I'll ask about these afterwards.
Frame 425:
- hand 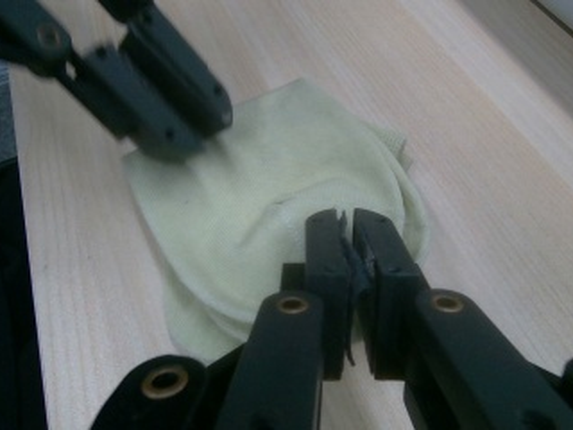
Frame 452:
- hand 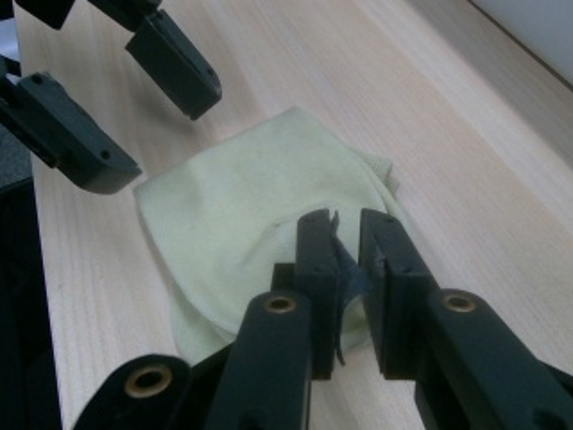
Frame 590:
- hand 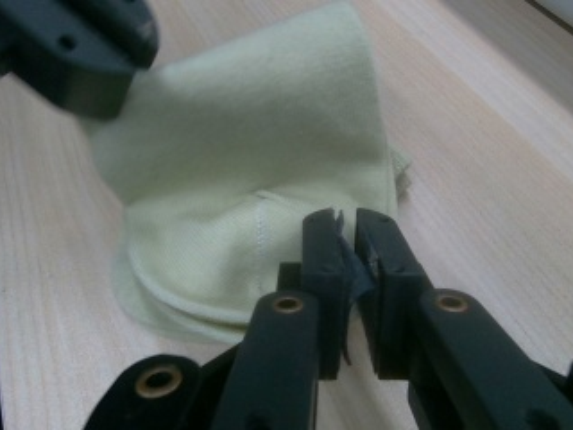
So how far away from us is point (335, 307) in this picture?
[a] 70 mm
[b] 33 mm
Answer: a
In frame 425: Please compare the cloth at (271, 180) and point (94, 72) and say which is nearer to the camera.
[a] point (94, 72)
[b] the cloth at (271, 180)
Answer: a
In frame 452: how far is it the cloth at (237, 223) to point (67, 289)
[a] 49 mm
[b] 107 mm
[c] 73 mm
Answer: c
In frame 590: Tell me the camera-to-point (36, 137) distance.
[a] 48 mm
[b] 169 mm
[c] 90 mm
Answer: b
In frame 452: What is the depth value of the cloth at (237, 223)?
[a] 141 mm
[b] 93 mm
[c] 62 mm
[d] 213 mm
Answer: a
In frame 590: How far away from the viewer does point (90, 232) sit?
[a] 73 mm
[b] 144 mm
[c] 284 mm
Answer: b
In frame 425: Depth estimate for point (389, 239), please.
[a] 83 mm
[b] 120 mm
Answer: a
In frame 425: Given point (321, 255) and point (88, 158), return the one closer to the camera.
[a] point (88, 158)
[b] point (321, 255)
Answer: b
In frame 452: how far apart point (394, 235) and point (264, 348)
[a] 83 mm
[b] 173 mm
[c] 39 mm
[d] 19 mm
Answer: c
